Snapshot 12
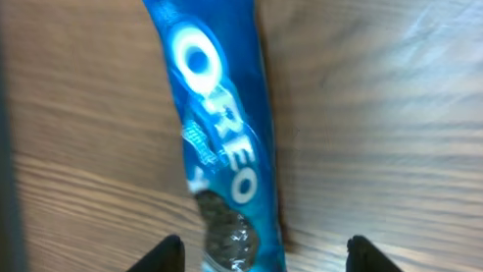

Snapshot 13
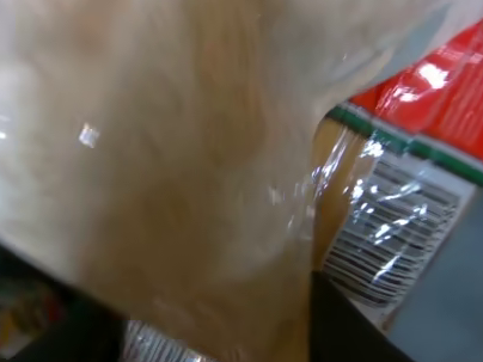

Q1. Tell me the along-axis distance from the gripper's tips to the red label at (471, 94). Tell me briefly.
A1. Approximately 1.6 centimetres.

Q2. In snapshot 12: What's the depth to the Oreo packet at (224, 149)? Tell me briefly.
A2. Maybe 15.2 centimetres.

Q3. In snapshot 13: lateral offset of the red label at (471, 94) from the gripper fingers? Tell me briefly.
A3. Roughly 6.2 centimetres to the right.

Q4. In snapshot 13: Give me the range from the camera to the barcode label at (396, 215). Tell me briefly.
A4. 9.6 centimetres or so.

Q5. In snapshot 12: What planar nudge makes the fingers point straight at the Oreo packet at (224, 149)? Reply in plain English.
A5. 1.7 centimetres to the left and 0.1 centimetres up in the tool frame.

